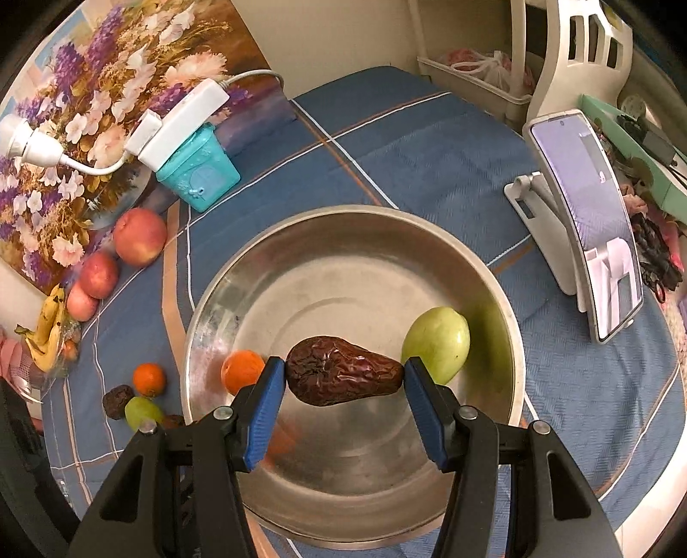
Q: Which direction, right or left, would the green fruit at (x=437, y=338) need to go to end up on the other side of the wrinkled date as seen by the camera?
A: Left.
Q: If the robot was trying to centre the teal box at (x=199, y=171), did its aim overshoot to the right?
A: Yes.
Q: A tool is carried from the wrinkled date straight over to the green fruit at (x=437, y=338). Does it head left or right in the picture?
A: Right.
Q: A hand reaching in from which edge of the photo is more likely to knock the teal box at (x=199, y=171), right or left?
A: Left.
